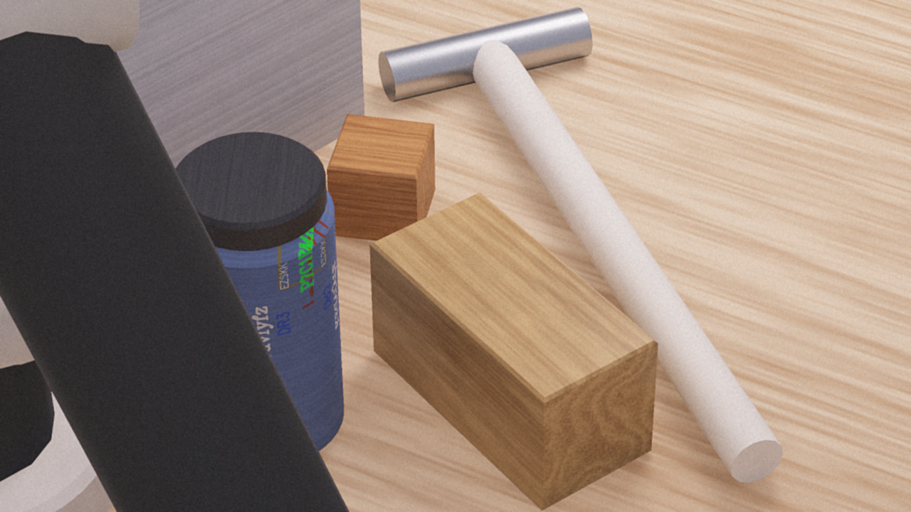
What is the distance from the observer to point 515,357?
1.05 m

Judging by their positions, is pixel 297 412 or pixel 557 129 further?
pixel 557 129

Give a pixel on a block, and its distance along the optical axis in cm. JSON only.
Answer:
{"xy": [513, 349], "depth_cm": 105.7}

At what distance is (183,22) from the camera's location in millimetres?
1155

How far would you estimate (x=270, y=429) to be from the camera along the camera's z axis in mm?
839

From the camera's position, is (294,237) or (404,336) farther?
(404,336)

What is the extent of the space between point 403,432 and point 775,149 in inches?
10.76

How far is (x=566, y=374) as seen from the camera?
1.04 metres

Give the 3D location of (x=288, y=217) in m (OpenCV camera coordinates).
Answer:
(-0.067, -0.016, 1.010)

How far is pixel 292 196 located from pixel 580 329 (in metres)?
0.14

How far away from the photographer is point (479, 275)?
109.3 cm

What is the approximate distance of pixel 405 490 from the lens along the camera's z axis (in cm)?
108.8

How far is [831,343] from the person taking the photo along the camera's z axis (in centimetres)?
115.7

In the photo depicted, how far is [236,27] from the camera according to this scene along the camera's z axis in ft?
3.88

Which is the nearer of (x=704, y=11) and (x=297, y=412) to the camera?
(x=297, y=412)

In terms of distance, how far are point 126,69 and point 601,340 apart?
25.8 cm

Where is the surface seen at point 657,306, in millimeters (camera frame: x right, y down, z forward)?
(92, 23, 1141)
